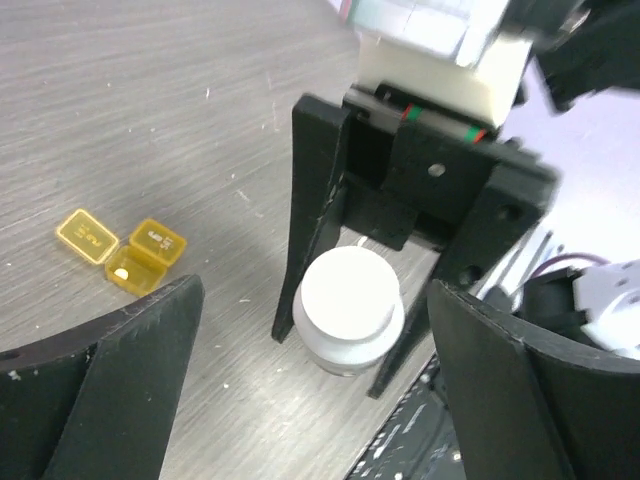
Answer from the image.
depth of the bottle
Write numbers in words. -> One hundred fifty-four millimetres
Does reaching the bottle mean moving the hand left or right? -> Right
